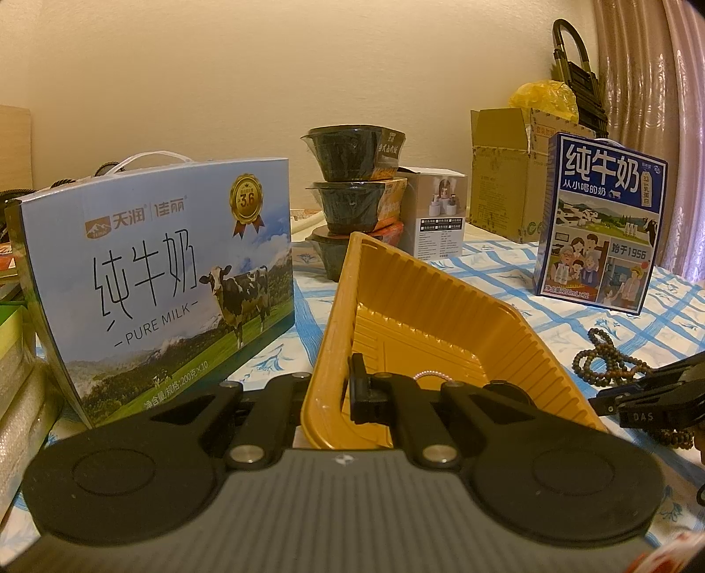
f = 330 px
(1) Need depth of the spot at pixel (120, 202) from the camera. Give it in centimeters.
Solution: 17.4 cm
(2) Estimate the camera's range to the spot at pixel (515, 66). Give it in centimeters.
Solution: 121.4 cm
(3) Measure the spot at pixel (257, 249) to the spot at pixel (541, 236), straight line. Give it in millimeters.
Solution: 476 mm
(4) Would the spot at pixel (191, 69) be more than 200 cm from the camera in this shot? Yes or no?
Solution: no
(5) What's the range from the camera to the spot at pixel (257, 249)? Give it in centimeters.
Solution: 31.6 cm
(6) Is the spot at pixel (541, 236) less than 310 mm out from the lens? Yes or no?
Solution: no
